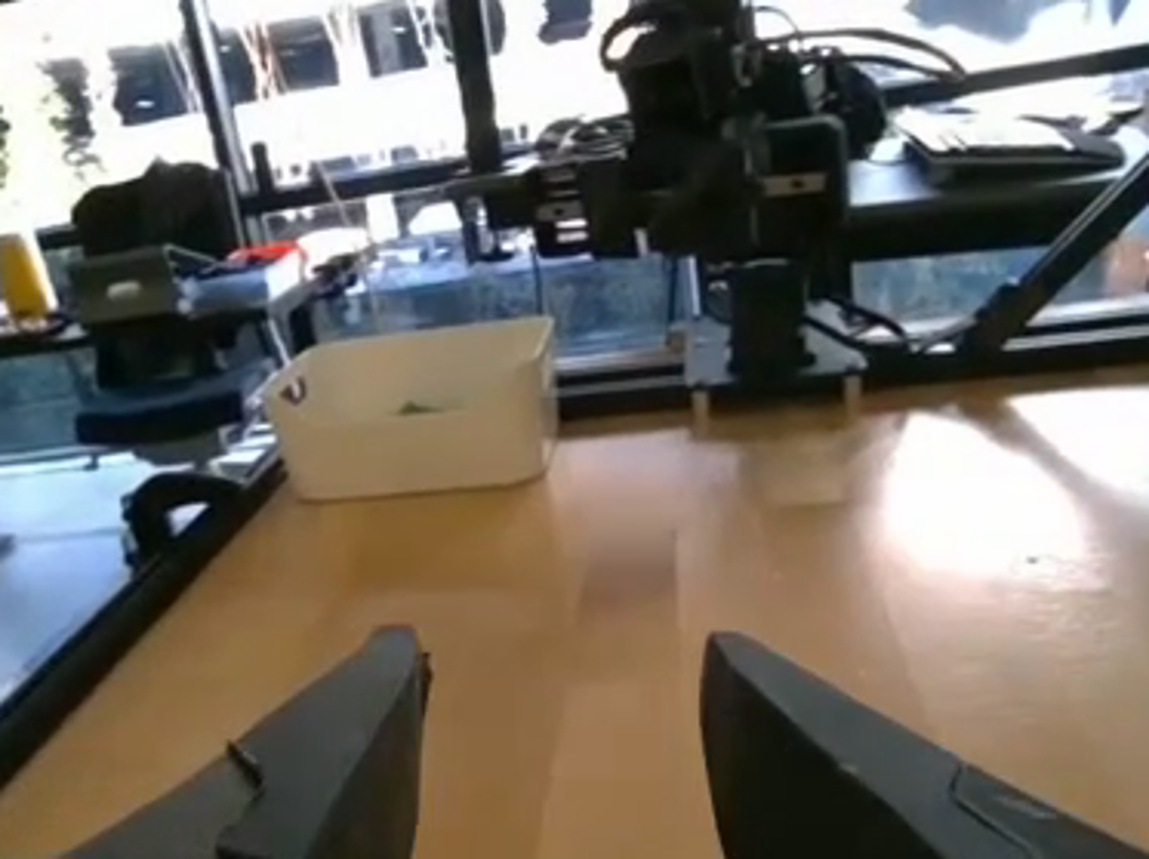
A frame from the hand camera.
For the white bin at pixel <426, 444>, the width is eight inches.
